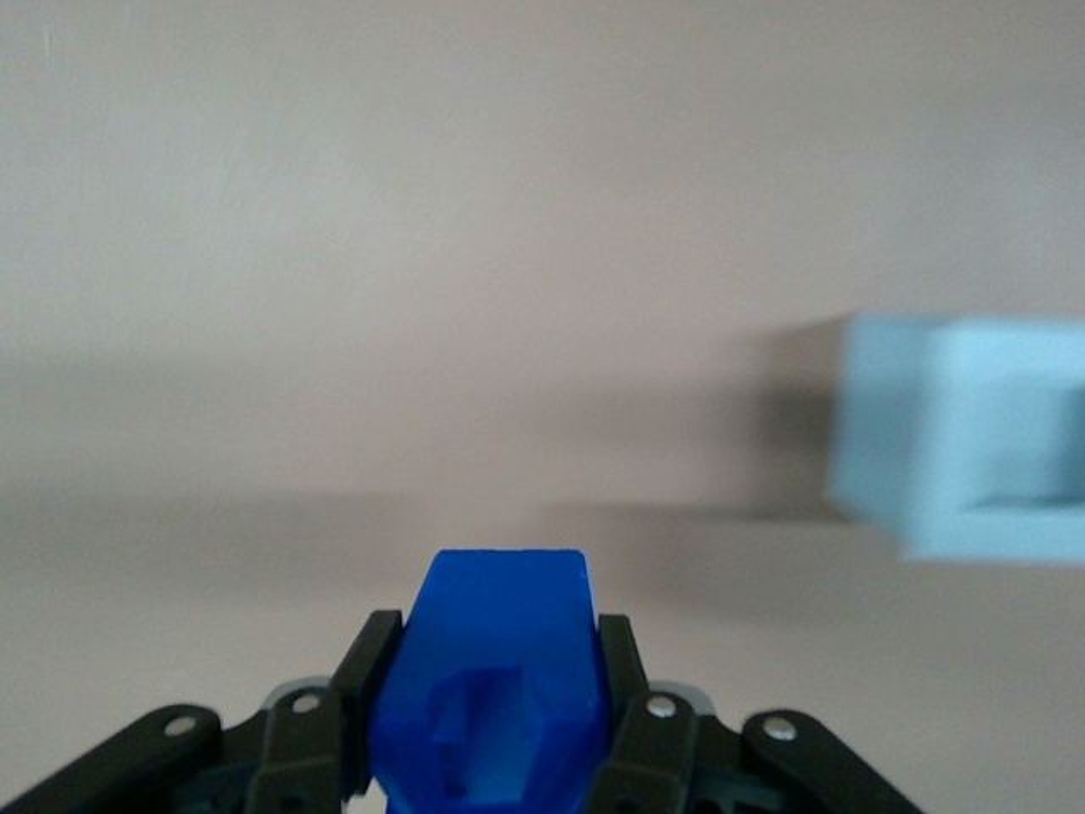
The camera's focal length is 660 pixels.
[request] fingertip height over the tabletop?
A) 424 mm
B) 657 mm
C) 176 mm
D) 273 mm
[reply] C
